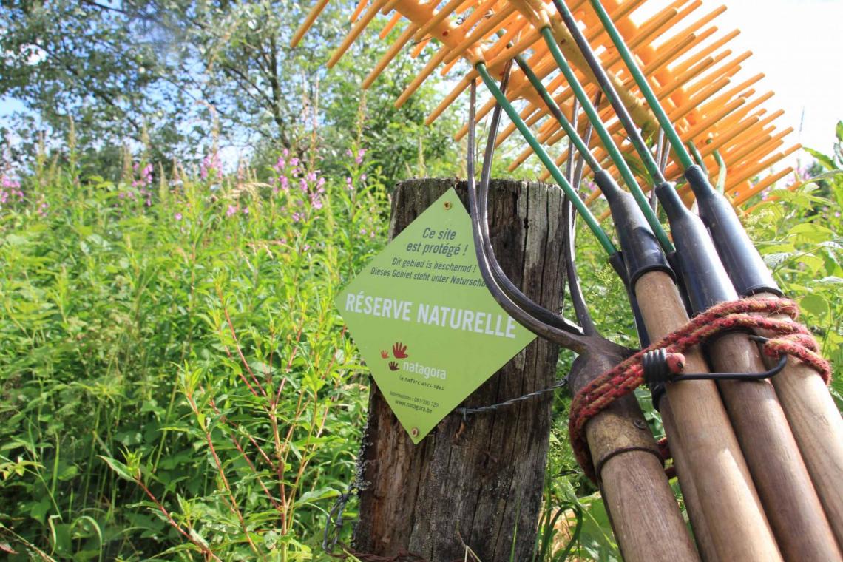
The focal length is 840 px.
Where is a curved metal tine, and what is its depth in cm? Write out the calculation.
Location: (486, 239)
Opposite edges: (506, 66), (542, 322)
Size in pixels = √((542 - 506)² + (322 - 66)²) = 259 px
Physical size ≈ 20.0 cm
Distance = focal length · physical size / size in pixels = 840 · 20.0 / 259 = 64.9 cm
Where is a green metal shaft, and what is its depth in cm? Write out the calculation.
Location: (607, 140)
Opposite edges: (543, 29), (671, 251)
Size in pixels = √((671 - 543)² + (251 - 29)²) = 256 px
Physical size ≈ 18.0 cm
Distance = focal length · physical size / size in pixels = 840 · 18.0 / 256 = 59.1 cm
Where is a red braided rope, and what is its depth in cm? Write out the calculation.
Location: (685, 342)
Opposite edges: (568, 415), (799, 313)
Size in pixels = √((799 - 568)² + (415 - 313)²) = 253 px
Physical size ≈ 15.2 cm
Distance = focal length · physical size / size in pixels = 840 · 15.2 / 253 = 50.5 cm
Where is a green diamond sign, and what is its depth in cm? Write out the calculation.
Location: (428, 318)
Opposite edges: (428, 431), (431, 206)
Size in pixels = √((431 - 428)² + (431 - 206)²) = 225 px
Physical size ≈ 20.0 cm
Distance = focal length · physical size / size in pixels = 840 · 20.0 / 225 = 74.7 cm
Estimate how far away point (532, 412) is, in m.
0.721
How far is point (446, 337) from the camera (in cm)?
73.3
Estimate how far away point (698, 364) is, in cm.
50.7
